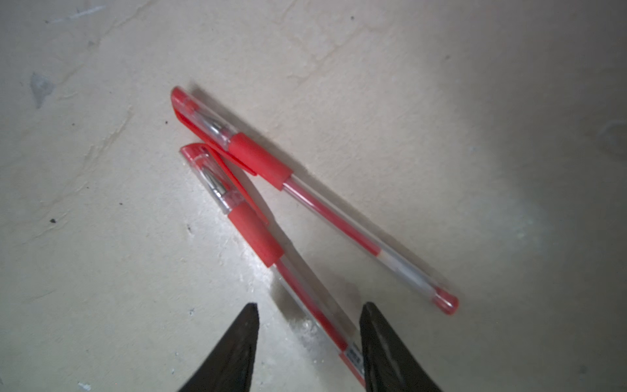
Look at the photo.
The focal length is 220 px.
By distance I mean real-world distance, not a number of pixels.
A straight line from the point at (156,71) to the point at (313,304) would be 13.3 cm long.
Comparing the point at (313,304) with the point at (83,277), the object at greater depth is the point at (83,277).
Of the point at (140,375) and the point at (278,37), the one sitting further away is the point at (140,375).
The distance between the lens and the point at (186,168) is 11.3 cm.
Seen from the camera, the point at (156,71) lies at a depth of 11.2 cm.
